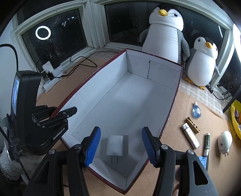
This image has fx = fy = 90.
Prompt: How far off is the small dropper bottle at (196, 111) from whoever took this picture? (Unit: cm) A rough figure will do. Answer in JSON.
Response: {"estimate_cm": 22}

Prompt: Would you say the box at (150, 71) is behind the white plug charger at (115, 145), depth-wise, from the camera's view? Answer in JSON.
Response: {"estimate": true}

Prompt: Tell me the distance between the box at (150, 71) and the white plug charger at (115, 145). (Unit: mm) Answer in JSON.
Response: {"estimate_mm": 251}

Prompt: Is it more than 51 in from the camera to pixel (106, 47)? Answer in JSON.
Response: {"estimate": false}

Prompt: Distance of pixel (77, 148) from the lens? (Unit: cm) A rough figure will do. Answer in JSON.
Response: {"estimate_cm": 7}

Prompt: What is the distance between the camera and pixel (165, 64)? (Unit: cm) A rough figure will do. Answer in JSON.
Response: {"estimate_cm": 23}

